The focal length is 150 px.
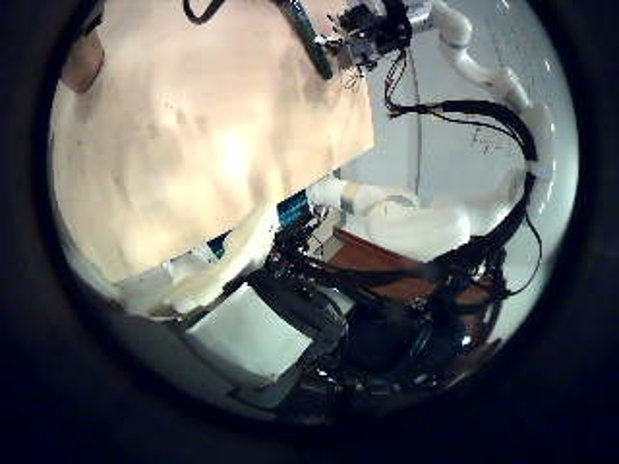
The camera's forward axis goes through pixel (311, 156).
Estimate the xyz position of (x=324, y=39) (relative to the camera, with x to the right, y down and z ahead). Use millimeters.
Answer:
(26, -250, 259)

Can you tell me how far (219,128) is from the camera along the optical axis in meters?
0.249

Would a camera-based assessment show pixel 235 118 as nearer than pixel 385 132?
Yes

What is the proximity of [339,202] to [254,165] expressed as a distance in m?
0.251

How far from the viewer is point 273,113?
325mm

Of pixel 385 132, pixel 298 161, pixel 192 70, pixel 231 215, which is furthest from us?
pixel 385 132

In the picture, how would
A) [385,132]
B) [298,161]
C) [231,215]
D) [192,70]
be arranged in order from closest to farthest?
[192,70] → [231,215] → [298,161] → [385,132]

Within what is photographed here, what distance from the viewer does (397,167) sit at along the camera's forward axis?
108.7 cm

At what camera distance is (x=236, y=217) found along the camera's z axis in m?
0.286

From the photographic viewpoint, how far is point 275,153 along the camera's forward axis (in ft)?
1.115

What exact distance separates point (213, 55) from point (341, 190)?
45.1 centimetres

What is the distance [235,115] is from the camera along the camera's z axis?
0.266 meters

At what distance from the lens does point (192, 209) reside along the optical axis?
221 mm

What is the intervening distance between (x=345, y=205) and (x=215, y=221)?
323 mm

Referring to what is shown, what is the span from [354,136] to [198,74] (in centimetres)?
53.7

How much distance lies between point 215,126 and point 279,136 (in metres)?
0.145

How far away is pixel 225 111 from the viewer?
9.93 inches

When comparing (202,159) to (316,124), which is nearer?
(202,159)

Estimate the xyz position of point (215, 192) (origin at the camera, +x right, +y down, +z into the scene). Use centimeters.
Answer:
(-19.0, 7.1, 25.3)

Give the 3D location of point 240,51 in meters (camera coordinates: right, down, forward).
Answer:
(-0.152, -0.226, 0.249)

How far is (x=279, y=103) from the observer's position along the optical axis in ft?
1.088

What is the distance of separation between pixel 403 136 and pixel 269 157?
102.9cm

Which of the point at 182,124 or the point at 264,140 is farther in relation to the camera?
the point at 264,140
